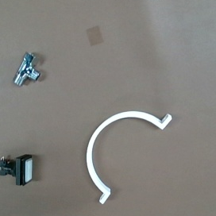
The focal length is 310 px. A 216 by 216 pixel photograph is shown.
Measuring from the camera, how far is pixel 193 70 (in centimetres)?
54.0

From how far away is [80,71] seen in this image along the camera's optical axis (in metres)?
0.549

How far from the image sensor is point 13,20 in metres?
0.547

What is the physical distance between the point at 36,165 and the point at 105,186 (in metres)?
0.133

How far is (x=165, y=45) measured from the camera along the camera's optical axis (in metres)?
0.539

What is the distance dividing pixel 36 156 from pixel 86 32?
0.788ft

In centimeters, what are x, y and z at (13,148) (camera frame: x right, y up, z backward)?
(-17.5, -7.6, -56.4)

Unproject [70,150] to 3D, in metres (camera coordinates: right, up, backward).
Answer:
(-0.069, -0.078, -0.559)

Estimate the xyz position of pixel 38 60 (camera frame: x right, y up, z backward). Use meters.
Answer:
(-0.123, 0.083, -0.550)

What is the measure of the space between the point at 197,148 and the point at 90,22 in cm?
29.2

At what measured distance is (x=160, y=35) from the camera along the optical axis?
0.538 metres

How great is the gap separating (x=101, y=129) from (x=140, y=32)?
0.184 m

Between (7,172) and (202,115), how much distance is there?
363mm

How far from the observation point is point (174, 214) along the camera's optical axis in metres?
0.559

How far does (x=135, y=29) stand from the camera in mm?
539

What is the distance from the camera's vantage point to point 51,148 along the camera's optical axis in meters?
0.560

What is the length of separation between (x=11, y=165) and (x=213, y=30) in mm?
426

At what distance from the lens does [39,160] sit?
56.3 cm
